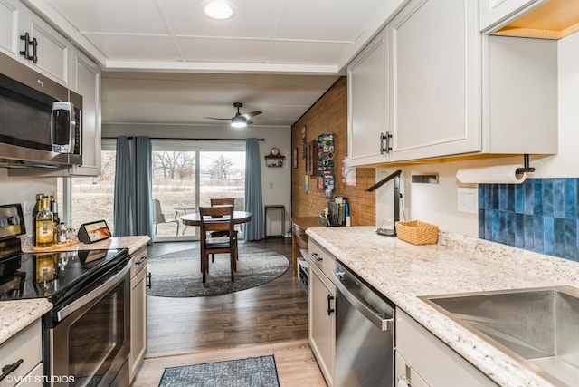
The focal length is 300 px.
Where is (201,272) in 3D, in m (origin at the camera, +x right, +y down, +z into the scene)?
(-1.20, 1.07, 4.04)

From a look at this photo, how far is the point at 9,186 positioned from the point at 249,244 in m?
4.22

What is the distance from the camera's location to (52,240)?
183cm

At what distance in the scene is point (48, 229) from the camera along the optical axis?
5.94 feet

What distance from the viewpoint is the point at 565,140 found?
1.13m

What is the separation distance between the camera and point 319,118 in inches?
164

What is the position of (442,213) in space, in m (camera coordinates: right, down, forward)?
(0.90, 0.12, 1.74)

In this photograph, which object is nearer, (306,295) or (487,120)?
(487,120)

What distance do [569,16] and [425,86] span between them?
505 millimetres

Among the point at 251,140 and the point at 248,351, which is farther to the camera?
the point at 251,140

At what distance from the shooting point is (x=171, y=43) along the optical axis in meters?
2.20

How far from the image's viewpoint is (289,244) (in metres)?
5.71

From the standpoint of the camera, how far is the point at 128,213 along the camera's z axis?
5668 mm

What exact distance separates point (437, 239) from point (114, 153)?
5966 millimetres

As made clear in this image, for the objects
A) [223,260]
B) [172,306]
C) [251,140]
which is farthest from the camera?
[251,140]

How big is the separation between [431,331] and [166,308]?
2801 mm

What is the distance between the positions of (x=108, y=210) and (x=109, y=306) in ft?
16.7

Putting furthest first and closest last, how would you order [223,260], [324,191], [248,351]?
[223,260], [324,191], [248,351]

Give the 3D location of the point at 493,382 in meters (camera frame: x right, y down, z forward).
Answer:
(0.44, 0.41, 0.65)

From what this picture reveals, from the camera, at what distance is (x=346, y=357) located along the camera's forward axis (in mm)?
1474

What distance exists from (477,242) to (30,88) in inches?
90.0

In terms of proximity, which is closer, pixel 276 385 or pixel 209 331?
pixel 276 385

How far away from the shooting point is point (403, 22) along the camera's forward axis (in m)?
1.59
